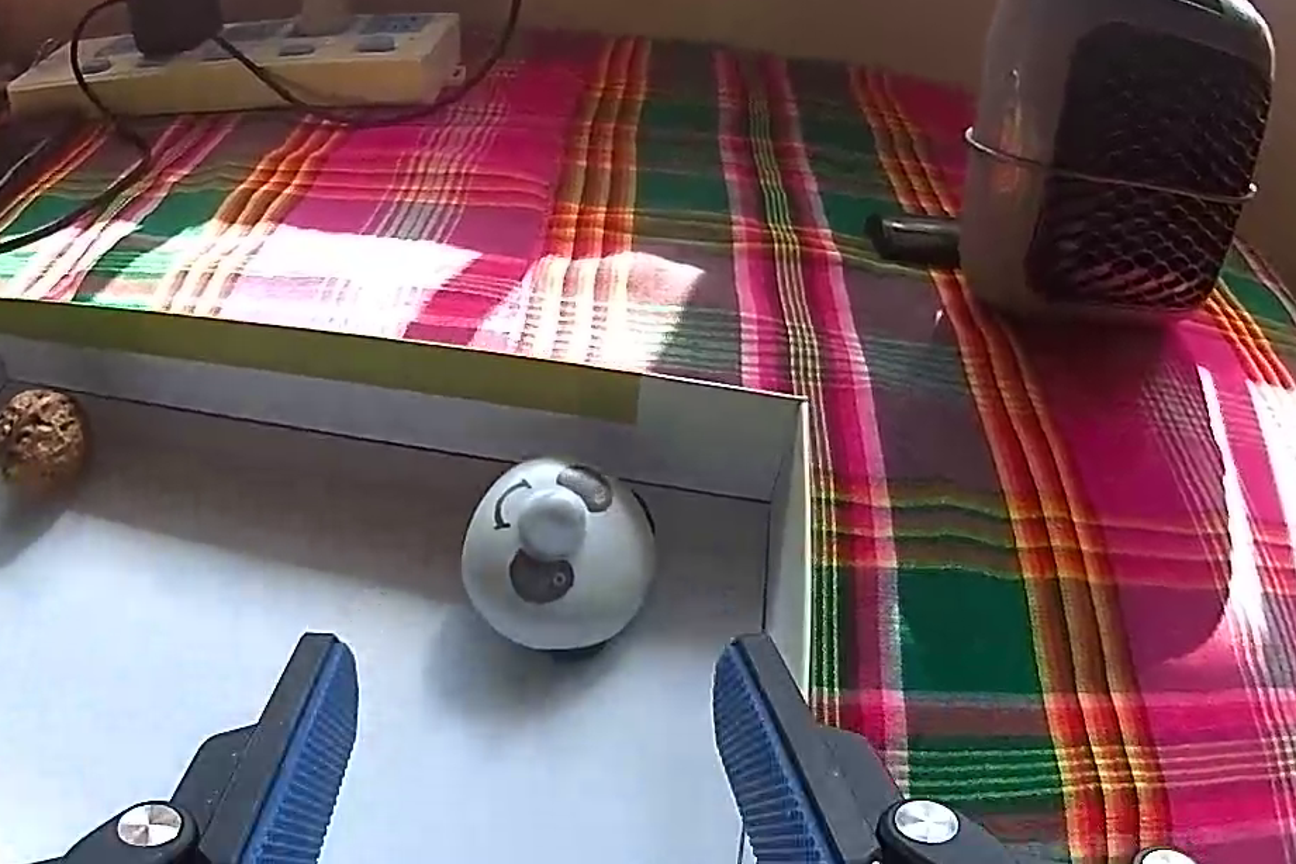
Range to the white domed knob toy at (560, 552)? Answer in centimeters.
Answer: 17.6 cm.
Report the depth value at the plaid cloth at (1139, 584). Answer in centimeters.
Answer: 18.9 cm.
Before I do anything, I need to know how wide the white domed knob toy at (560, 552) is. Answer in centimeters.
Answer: 4.0 cm.
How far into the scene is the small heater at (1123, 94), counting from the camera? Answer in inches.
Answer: 8.0 in.
